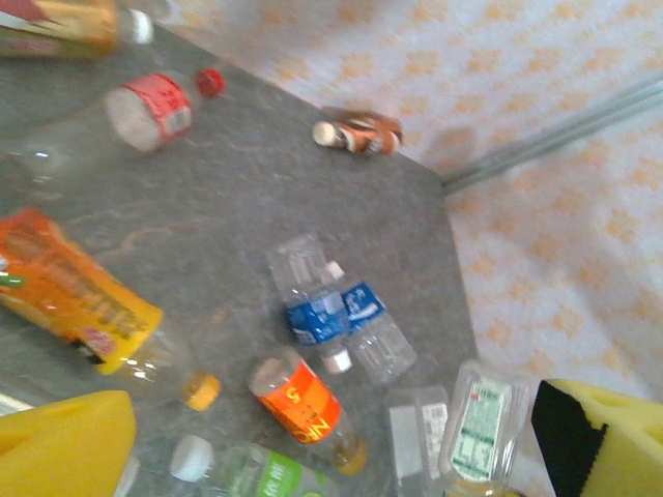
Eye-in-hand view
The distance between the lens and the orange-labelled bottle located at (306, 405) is 39.2 cm.
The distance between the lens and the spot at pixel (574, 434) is 7.8 cm.
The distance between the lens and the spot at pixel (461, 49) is 57.2 cm.
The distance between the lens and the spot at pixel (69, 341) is 28.9 cm.
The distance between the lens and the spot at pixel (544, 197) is 78.8 cm.
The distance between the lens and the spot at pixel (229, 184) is 48.0 cm.
